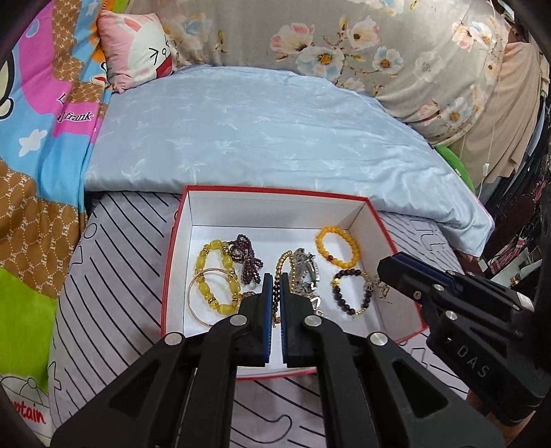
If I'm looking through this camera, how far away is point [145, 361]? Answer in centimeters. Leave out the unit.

5.0

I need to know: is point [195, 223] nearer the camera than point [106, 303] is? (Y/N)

N.

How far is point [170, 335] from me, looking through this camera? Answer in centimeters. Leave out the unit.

6.6

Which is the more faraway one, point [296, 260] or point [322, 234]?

point [322, 234]

